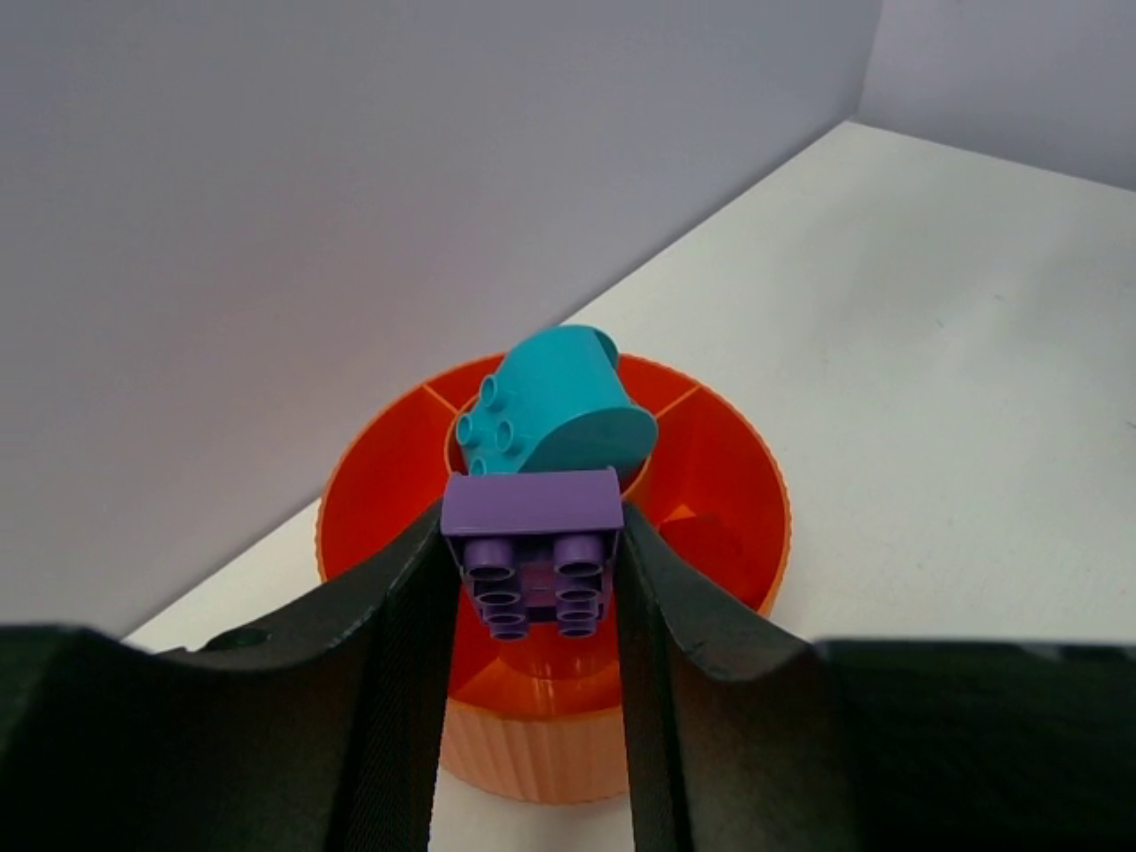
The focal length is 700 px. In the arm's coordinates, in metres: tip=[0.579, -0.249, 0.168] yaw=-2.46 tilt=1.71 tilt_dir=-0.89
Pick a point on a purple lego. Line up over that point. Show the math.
Purple lego: at (535, 536)
Where the gripper would land: (571, 779)
Error right in the image ≈ 0.003 m
Error up in the image ≈ -0.022 m, ignoring height (the point only appears above the landing spot because of the viewpoint)
Image right, in the arm's axes = (cos(yaw), sin(yaw)) = (cos(-2.46), sin(-2.46)) = (-0.777, -0.630)
Image up, in the arm's axes = (-sin(yaw), cos(yaw)) = (0.630, -0.777)
Move = error right × image right + error up × image up = 0.003 × (-0.777, -0.630) + (-0.022) × (0.630, -0.777) = (-0.016, 0.015) m
Goal = tip + move = (0.579, -0.249) + (-0.016, 0.015) = (0.563, -0.234) m
Length of the move = √((-0.016)² + 0.015²) = 0.022 m
Lined up before moving (within 0.02 m)? 0.022 ≥ 0.02, so no
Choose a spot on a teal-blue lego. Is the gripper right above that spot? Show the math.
Teal-blue lego: at (554, 409)
Where the gripper would land: (571, 779)
Error right in the image ≈ 0.003 m
Error up in the image ≈ 0.037 m
Image right, in the arm's axes = (cos(yaw), sin(yaw)) = (cos(-2.46), sin(-2.46)) = (-0.777, -0.630)
Image up, in the arm's axes = (-sin(yaw), cos(yaw)) = (0.630, -0.777)
Move = error right × image right + error up × image up = 0.003 × (-0.777, -0.630) + 0.037 × (0.630, -0.777) = (0.021, -0.031) m
Goal = tip + move = (0.579, -0.249) + (0.021, -0.031) = (0.600, -0.280) m
Length of the move = √(0.021² + (-0.031)²) = 0.037 m
Lined up (within 0.02 m)? 0.037 ≥ 0.02, so no
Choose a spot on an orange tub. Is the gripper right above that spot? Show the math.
Orange tub: at (535, 723)
Where the gripper would land: (571, 779)
Error right in the image ≈ -0.003 m
Error up in the image ≈ -0.022 m, ignoring height (the point only appears above the landing spot because of the viewpoint)
Image right, in the arm's axes = (cos(yaw), sin(yaw)) = (cos(-2.46), sin(-2.46)) = (-0.777, -0.630)
Image up, in the arm's axes = (-sin(yaw), cos(yaw)) = (0.630, -0.777)
Move = error right × image right + error up × image up = -0.003 × (-0.777, -0.630) + (-0.022) × (0.630, -0.777) = (-0.012, 0.019) m
Goal = tip + move = (0.579, -0.249) + (-0.012, 0.019) = (0.567, -0.230) m
Length of the move = √((-0.012)² + 0.019²) = 0.022 m
Lined up (within 0.02 m)? 0.022 ≥ 0.02, so no
